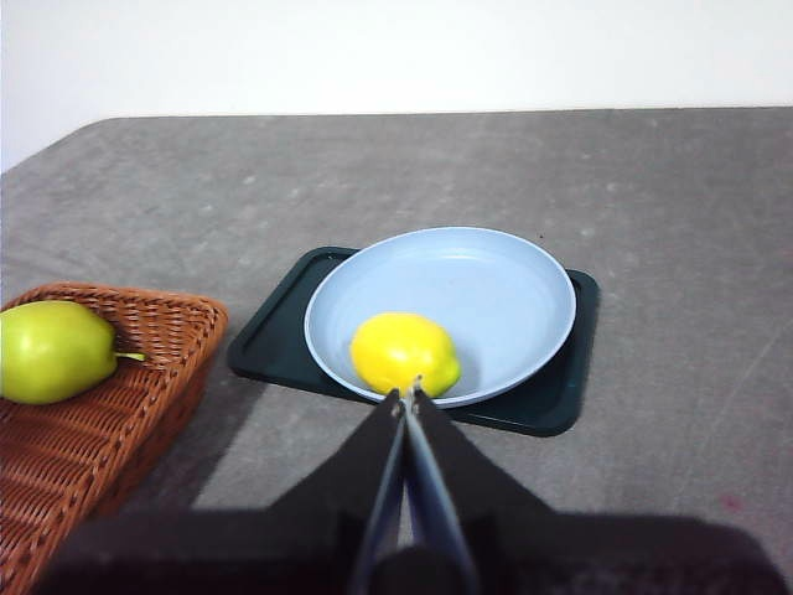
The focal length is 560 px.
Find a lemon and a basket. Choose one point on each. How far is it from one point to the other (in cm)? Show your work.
Lemon: at (398, 347), depth ≈ 34.5 cm
Basket: at (76, 455), depth ≈ 37.6 cm
Gap in the image plane ≈ 22.9 cm
Depth gap = 37.6 - 34.5 = 3.1 cm
Total distance = √(gap in the image plane² + depth gap²) = √(22.9² + 3.1²) = 23.1 cm
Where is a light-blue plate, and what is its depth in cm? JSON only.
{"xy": [486, 284], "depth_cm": 45.0}
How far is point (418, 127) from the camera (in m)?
0.748
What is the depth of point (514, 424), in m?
0.352
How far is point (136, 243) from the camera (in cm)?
60.8
